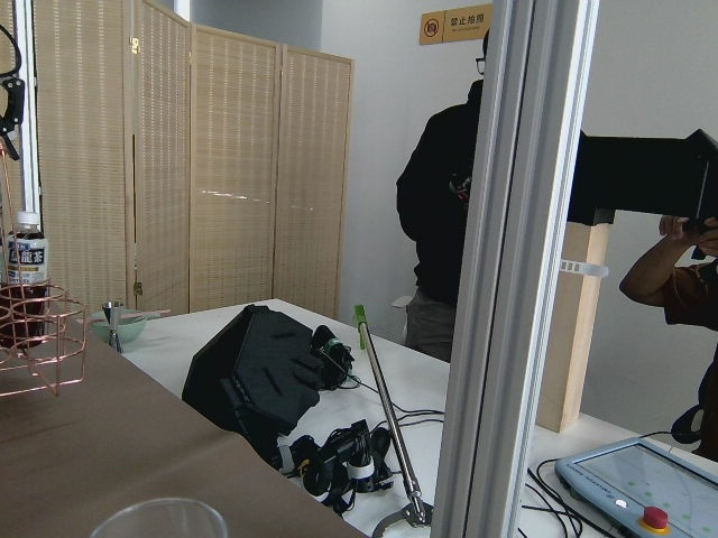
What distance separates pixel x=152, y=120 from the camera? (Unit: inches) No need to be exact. It's about 70 inches away.
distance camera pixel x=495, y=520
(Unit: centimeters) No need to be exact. It's about 39 centimeters away.
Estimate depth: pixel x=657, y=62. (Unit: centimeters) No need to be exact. Close to 192 centimeters.
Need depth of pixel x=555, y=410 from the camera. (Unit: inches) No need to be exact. That's 38 inches.
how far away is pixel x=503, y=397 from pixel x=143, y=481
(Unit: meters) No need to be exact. It comes to 0.44 meters.
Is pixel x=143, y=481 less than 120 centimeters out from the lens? Yes
